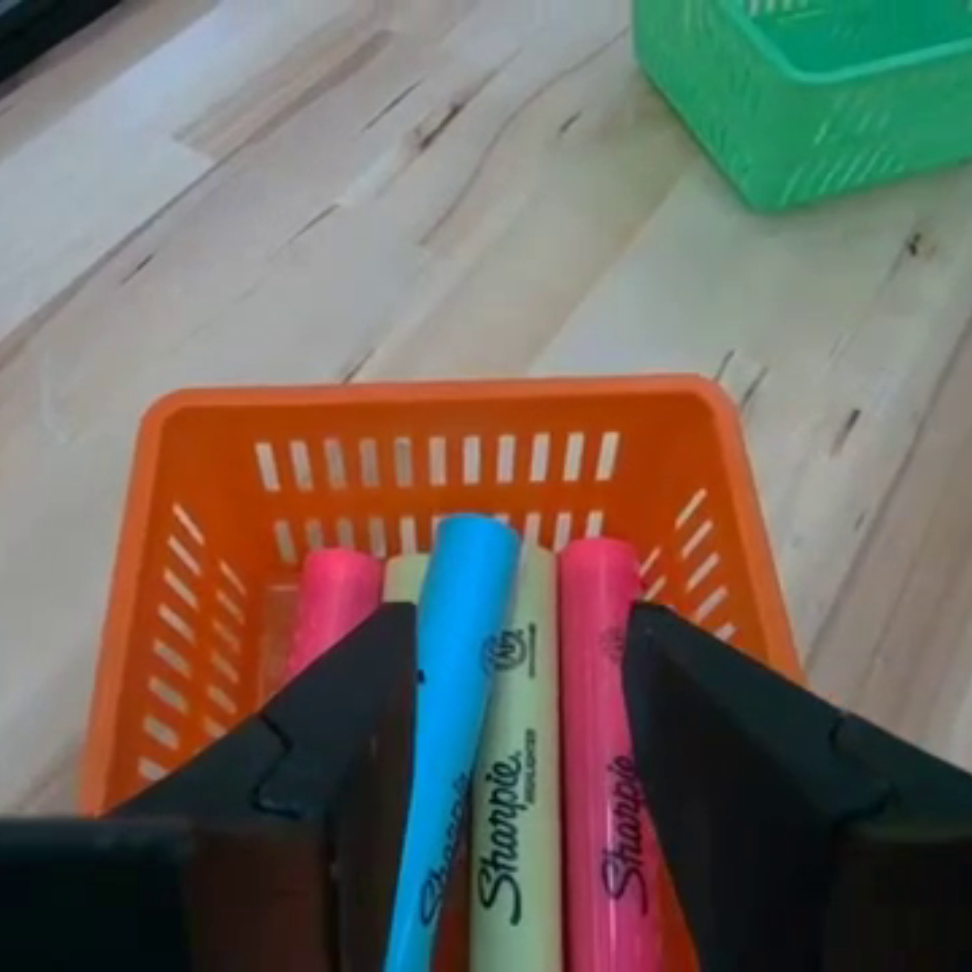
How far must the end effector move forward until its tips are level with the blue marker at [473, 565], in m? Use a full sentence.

Along the tool axis, the blue marker at [473, 565] sits beyond the tool tip by 0.062 metres.

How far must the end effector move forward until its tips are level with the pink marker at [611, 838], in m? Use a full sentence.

Along the tool axis, the pink marker at [611, 838] sits beyond the tool tip by 0.034 metres.

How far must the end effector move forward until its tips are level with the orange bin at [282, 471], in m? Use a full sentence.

Along the tool axis, the orange bin at [282, 471] sits beyond the tool tip by 0.074 metres.

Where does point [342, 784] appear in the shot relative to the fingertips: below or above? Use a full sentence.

Point [342, 784] appears below the fingertips in the shot.

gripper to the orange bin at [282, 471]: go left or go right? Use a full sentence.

To grasp the orange bin at [282, 471], the jaws have to slide left.

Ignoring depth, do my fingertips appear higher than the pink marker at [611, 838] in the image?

Yes.

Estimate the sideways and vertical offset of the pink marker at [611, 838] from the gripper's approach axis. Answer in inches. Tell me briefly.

You'd move 0.8 inches to the right and 2.4 inches down.

